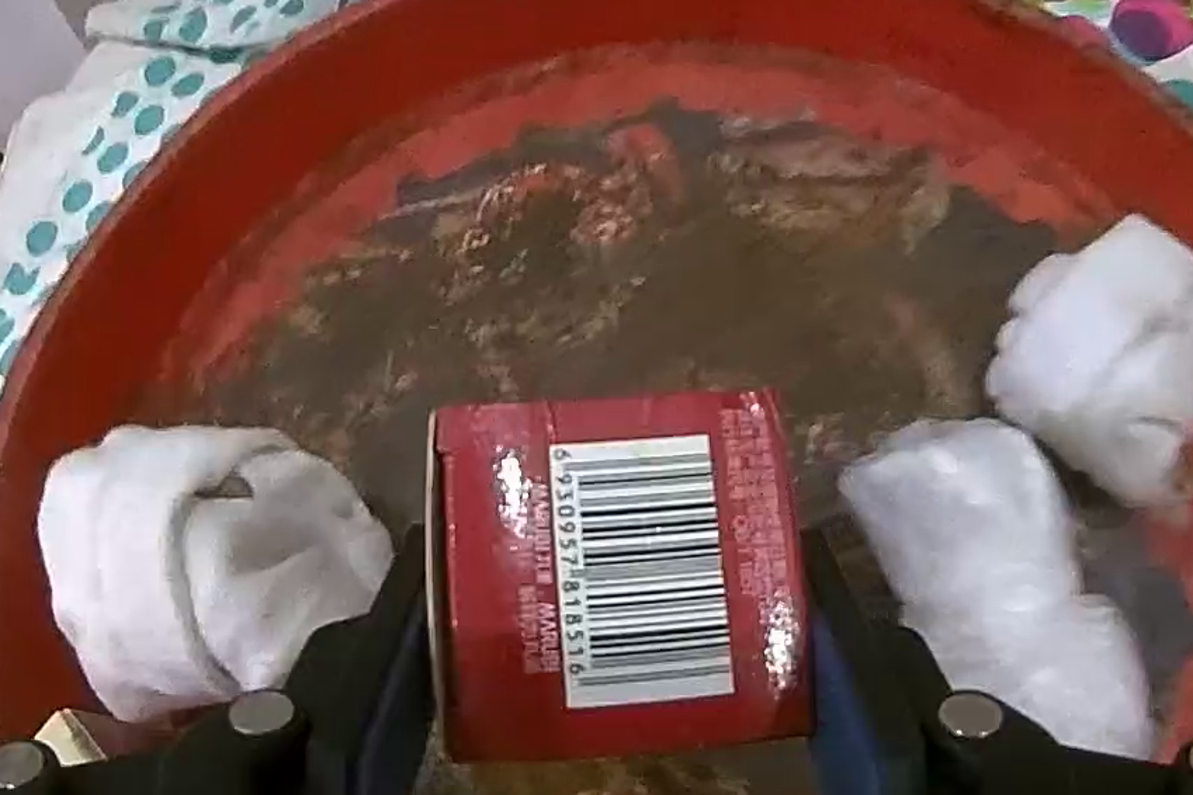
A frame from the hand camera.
Does the red box near 609,548 lie farther from the camera than the round red tray near 585,167, or closer to it?
Answer:
Closer.
is the red box near 609,548 narrow enough for a gripper opening of 7 centimeters? True or false?
Answer:
True.
To get to the red box near 609,548, what vertical direction in the photo does the round red tray near 585,167 need to move in?
Answer:
Down.
